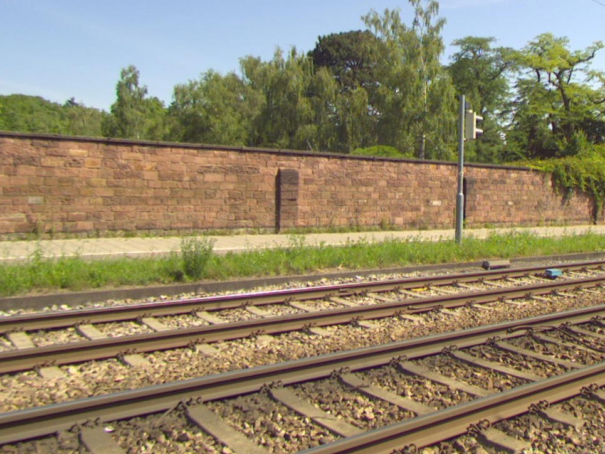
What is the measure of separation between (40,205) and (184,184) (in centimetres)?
298

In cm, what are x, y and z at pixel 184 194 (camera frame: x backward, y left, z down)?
(-1479, 266, -72)

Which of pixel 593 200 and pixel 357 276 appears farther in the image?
pixel 593 200

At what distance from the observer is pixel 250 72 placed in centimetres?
6632

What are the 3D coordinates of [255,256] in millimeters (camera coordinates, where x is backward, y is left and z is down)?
(-9967, 707, 440)

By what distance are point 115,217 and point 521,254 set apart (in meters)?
8.71

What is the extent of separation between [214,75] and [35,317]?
59697mm

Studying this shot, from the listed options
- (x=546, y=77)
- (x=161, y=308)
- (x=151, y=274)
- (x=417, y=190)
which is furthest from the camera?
(x=546, y=77)

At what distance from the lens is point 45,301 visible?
7.70 m

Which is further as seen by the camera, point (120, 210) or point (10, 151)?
point (120, 210)

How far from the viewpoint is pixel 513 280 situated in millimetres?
10380

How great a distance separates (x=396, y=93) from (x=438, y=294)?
122 ft

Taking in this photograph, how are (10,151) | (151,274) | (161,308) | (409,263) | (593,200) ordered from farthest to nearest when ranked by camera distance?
(593,200)
(10,151)
(409,263)
(151,274)
(161,308)

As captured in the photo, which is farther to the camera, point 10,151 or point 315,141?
point 315,141

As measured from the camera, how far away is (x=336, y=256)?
10.4 m

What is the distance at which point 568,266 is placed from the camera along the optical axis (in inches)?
472

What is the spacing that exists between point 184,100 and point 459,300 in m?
60.7

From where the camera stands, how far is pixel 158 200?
571 inches

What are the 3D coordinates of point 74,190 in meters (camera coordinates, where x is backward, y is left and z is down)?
(-13.56, 4.62, -0.74)

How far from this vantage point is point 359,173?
57.2 feet

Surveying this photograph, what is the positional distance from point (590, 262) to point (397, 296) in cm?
597

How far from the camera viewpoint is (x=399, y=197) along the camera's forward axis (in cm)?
1831

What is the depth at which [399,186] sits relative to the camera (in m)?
18.2
